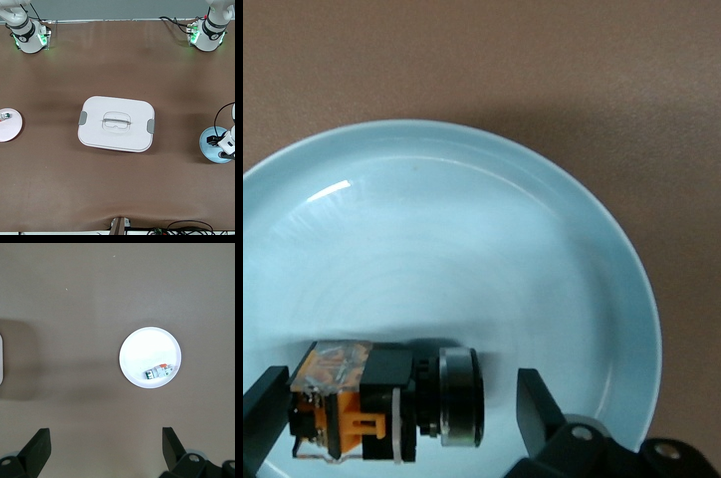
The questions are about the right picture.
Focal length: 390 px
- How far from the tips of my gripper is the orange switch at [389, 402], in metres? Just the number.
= 0.036
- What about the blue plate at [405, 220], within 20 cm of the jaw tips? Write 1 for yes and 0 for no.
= 1
